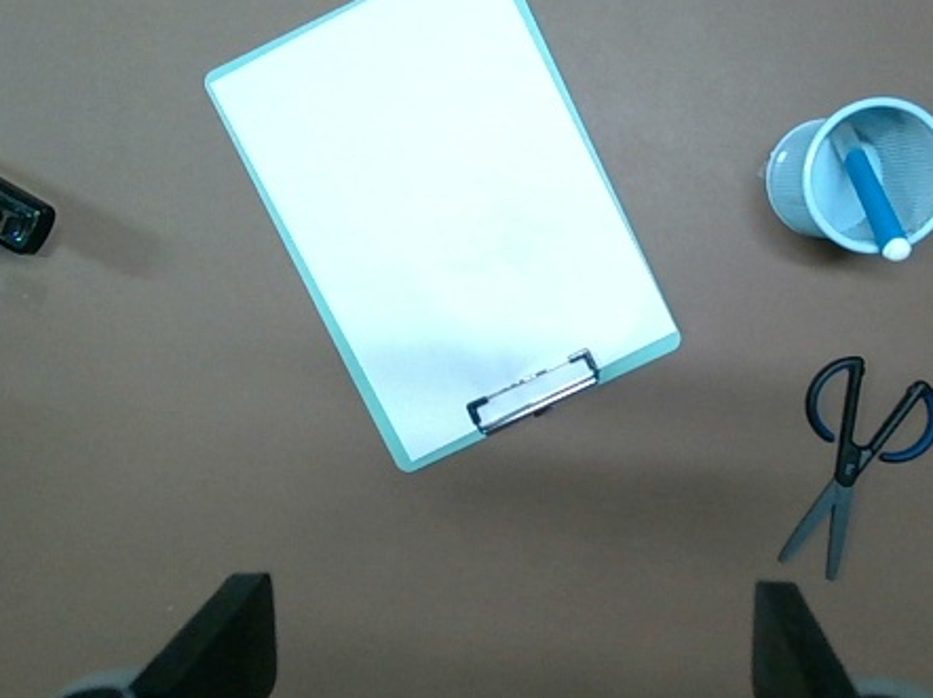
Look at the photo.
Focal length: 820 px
Relative to the jaws, the side-to-side position of the blue marker at 872,195 is 192 millimeters to the right.
In the camera picture, the jaws need to travel toward the blue marker at 872,195 by going up.
The along-axis distance from the fingertips to the blue marker at 872,195 works out to 334 millimeters.
